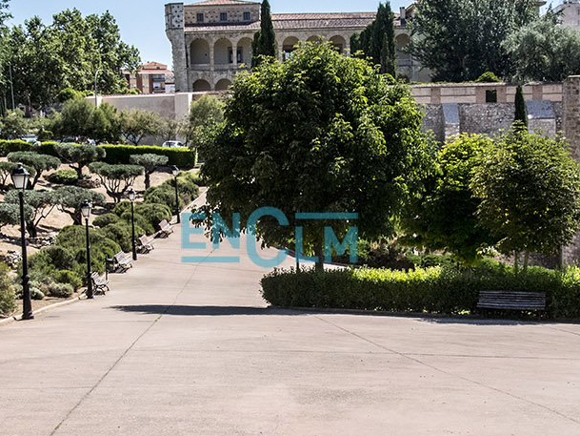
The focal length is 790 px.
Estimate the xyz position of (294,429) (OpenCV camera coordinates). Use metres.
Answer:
(0.04, 1.72, 6.43)

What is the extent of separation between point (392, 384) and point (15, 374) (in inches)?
166

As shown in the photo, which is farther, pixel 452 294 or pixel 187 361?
pixel 452 294

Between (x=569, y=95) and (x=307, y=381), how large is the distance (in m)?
21.2

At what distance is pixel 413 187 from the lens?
839 inches

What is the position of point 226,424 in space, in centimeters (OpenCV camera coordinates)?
(-54, 172, 659)

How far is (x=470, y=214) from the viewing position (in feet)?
76.1

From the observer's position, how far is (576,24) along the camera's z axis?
244ft

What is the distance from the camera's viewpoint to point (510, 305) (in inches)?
712

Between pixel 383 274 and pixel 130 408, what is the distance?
12.8m

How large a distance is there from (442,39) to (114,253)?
33.6 m

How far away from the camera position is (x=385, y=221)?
20277mm

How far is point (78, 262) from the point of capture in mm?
27551

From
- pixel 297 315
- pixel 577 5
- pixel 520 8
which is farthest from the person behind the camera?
pixel 577 5

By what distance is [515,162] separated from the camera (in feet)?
65.6

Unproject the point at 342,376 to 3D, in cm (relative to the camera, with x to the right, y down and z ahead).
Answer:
(58, 176, 882)

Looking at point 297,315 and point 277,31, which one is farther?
point 277,31

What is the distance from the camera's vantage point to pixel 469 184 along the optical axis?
870 inches

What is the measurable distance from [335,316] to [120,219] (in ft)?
68.8

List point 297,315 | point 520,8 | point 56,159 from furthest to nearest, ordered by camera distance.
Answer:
point 520,8 > point 56,159 > point 297,315

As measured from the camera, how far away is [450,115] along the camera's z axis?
45315mm

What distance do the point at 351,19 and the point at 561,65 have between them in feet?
106
